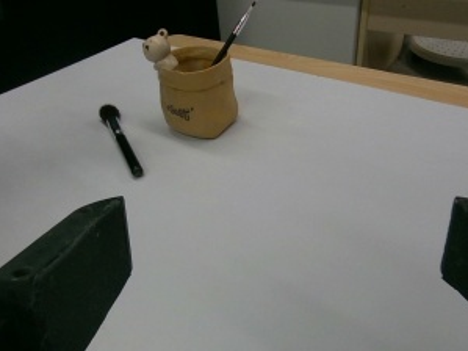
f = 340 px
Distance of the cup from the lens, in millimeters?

The range from the camera to the cup is 337 millimeters.

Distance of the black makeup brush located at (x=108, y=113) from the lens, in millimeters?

The range from the camera to the black makeup brush located at (x=108, y=113) is 410 millimeters.

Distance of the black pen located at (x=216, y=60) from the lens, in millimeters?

The range from the camera to the black pen located at (x=216, y=60) is 349 millimeters.

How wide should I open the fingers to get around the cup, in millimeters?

Side to side, the width of the cup is about 77 millimeters.

